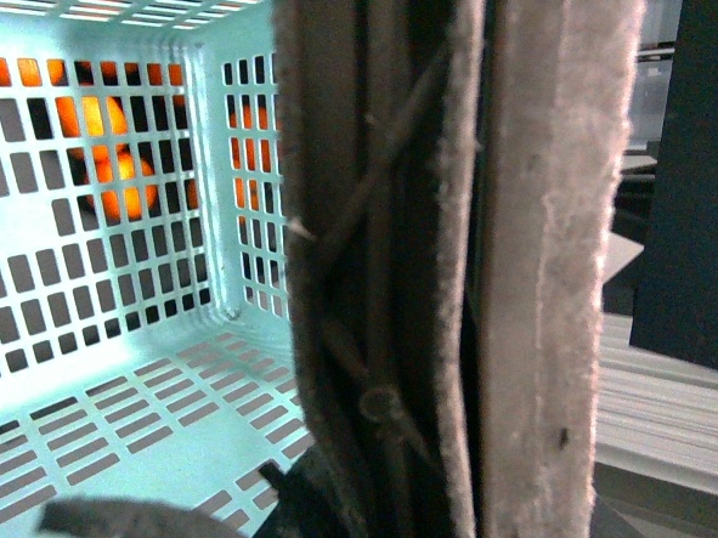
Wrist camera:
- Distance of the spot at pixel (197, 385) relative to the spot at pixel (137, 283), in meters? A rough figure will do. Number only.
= 0.09
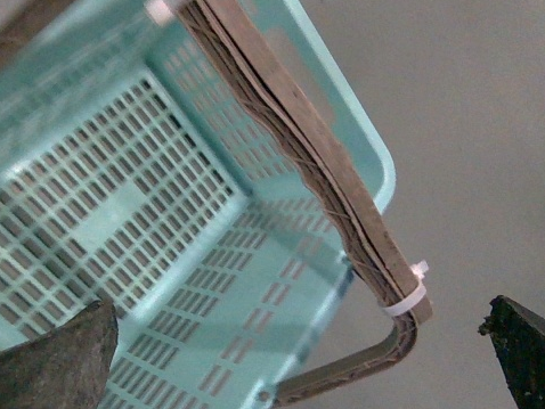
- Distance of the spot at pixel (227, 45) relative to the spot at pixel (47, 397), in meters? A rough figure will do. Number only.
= 0.16
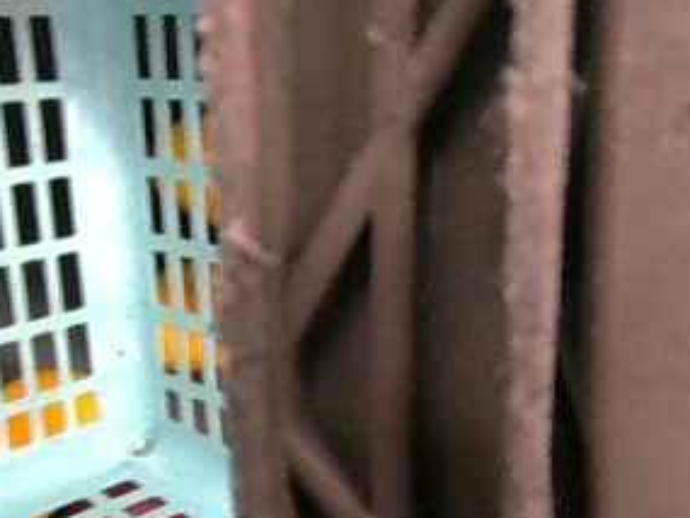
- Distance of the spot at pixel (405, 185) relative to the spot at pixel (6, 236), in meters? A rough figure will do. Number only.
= 0.27
